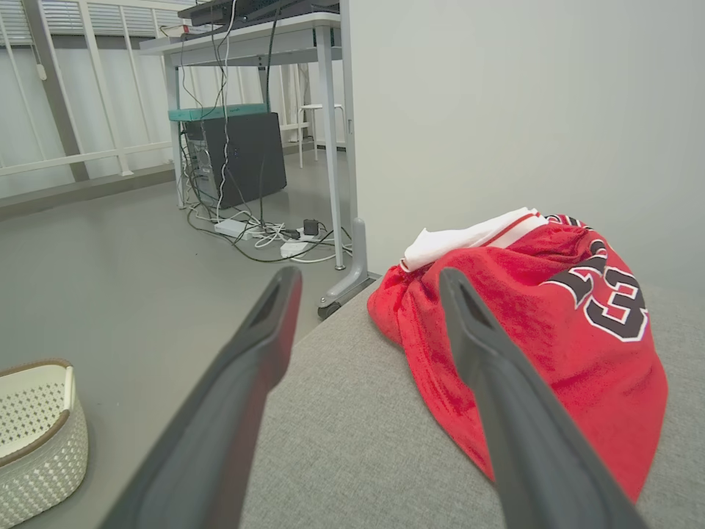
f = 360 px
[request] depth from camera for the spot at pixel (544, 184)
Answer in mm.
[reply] Looks like 685 mm.
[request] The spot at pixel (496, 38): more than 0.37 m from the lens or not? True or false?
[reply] True
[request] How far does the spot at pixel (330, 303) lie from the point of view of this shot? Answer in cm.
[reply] About 101.9 cm.
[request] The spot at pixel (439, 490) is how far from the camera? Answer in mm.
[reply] The depth is 214 mm.
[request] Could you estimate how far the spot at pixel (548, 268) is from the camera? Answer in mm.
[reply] About 282 mm.
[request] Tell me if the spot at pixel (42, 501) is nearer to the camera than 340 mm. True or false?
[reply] False
